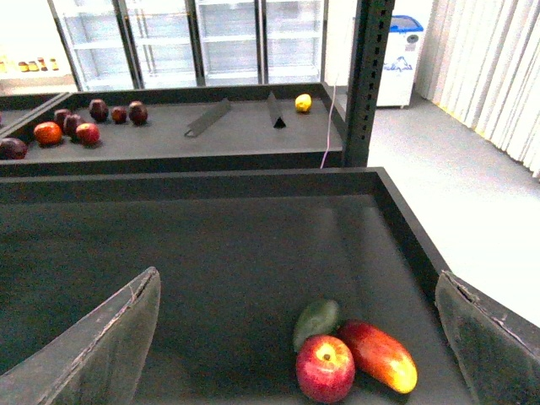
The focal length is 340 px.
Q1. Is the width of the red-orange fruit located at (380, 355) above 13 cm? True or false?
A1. false

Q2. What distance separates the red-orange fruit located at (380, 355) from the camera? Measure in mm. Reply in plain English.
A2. The red-orange fruit located at (380, 355) appears at a camera distance of 461 mm.

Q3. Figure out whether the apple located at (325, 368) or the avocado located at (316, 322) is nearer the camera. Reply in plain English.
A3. In the comparison between the avocado located at (316, 322) and the apple located at (325, 368), the closer to the camera is the apple.

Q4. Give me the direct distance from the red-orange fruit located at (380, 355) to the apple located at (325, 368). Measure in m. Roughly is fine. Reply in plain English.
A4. The estimated distance from the apple located at (325, 368) to the red-orange fruit located at (380, 355) is 0.09 m.

